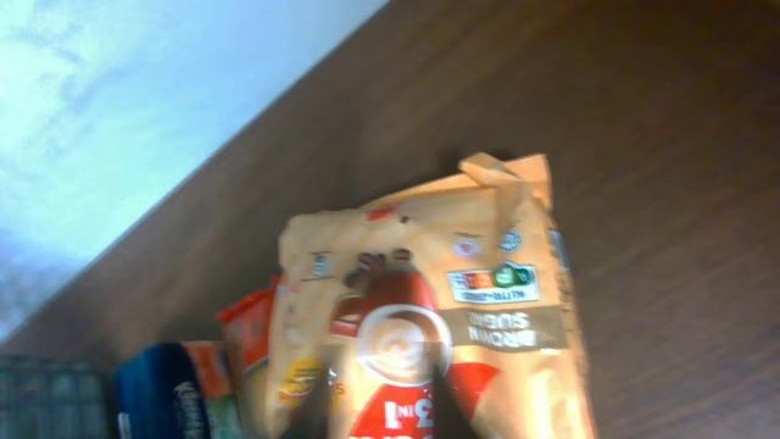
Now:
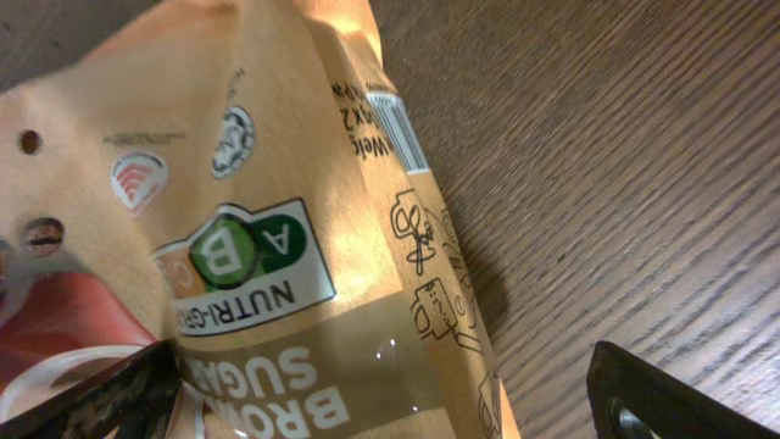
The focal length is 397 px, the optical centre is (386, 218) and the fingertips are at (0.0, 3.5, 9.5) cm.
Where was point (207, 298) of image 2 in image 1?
[492, 290]
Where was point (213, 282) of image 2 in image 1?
[499, 284]
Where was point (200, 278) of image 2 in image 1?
[494, 282]
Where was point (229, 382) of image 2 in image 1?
[488, 322]
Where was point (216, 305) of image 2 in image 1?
[495, 293]
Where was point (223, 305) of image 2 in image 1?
[497, 293]
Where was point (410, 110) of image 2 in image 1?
[565, 241]
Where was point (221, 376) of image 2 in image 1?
[484, 319]
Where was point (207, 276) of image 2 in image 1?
[497, 282]
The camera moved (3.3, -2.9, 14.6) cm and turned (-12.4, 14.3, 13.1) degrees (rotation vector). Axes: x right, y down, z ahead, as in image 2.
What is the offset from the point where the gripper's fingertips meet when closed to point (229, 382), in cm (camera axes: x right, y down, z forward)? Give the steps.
Same point in image 1: (488, 322)
Lens distortion: small
Without the rotation = (488, 322) rotated by (12.4, -14.3, -13.1) degrees = (396, 219)
Shift in x = 396 - 229 = 167 px
Pixels from centre = 396 - 386 = 10 px
Depth = (focal length × move right - pixels from centre × move ahead) / shift = (397 × 3.3 - 10 × 14.6) / 167 = (1310.1 - 146) / 167 = 1164.1 / 167 = 7.0 cm
Right of the camera = (x - centre x) × depth / focal length = (229 - 386) × 7.0 / 397 = -2.8 cm
Down from the camera = (y - centre y) × depth / focal length = (382 - 218) × 7.0 / 397 = 2.9 cm
Offset = (right, down, depth) - fingertips = (-2.8, 2.9, 7.0) - (0.0, 3.5, 9.5) = (-2.8, -0.6, -2.5) cm
Would closing now pinch that exact spot? maybe
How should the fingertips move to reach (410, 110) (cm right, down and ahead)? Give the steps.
Same point in image 1: (565, 241)
Lens distortion: small, but the shift is too small to rely on once the turn is undone
Depth ≈ 13.4 cm
Right of the camera = (x - centre x) × depth / focal length = (410 - 386) × 13.4 / 397 = 0.8 cm
Down from the camera = (y - centre y) × depth / focal length = (110 - 218) × 13.4 / 397 = -3.6 cm
Offset = (right, down, depth) - fingertips = (0.8, -3.6, 13.4) - (0.0, 3.5, 9.5) = (0.8, -7.1, 3.9) cm
Would closing now pinch that exact spot? no
